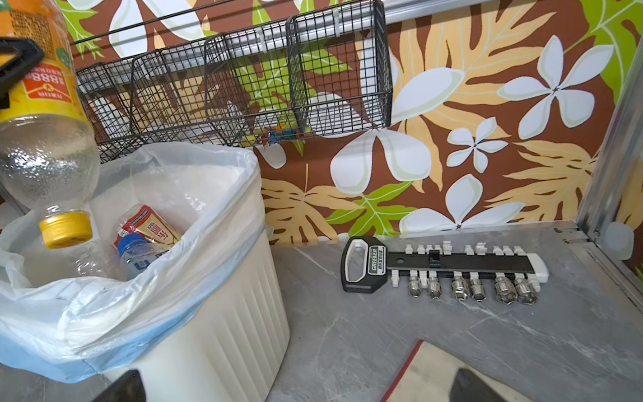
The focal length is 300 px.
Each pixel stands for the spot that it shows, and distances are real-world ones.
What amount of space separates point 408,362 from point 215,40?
517 millimetres

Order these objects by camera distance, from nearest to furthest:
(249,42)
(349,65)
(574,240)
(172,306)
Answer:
(172,306), (249,42), (349,65), (574,240)

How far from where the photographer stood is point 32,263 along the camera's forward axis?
30.2cm

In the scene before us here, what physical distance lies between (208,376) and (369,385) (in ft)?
0.747

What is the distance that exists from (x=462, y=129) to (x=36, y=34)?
56.5 cm

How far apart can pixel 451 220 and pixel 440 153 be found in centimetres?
14.7

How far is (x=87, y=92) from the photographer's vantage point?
0.509 meters

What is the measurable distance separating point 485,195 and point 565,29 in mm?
261

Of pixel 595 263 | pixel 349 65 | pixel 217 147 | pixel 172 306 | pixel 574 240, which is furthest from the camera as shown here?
pixel 574 240

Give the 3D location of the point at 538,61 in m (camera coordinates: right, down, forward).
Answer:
(0.318, -0.193, 0.492)

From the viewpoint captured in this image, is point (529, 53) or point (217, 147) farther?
point (529, 53)

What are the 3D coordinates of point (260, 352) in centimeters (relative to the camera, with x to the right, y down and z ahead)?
(-7.8, 18.1, 37.4)

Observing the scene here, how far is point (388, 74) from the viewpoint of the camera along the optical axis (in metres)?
0.355

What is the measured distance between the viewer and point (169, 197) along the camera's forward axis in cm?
42.9

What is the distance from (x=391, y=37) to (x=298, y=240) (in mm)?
417

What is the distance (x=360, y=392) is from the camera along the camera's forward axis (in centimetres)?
40.6

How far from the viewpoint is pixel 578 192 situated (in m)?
0.602

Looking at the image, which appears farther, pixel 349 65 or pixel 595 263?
pixel 595 263

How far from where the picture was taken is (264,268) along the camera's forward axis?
36.9 centimetres

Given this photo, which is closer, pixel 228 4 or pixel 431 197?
pixel 228 4

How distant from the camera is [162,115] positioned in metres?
0.559

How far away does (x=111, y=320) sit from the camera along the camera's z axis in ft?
0.623

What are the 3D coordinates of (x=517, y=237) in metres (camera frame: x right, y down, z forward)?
(0.354, 0.064, 0.589)
